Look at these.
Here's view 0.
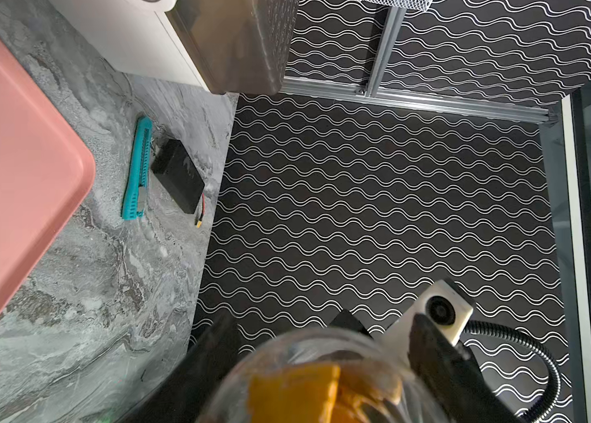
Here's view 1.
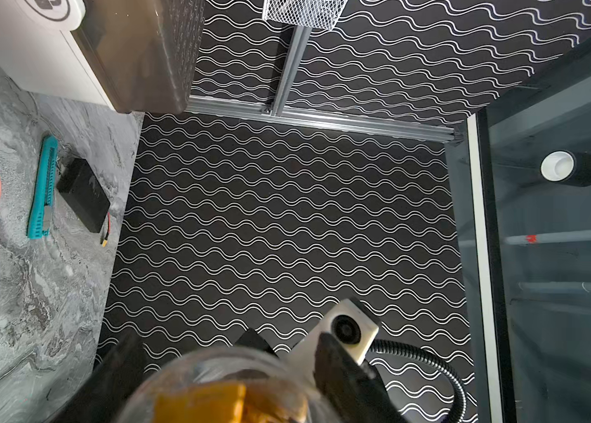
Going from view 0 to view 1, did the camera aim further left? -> no
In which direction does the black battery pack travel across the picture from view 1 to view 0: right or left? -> right
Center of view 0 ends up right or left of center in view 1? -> left
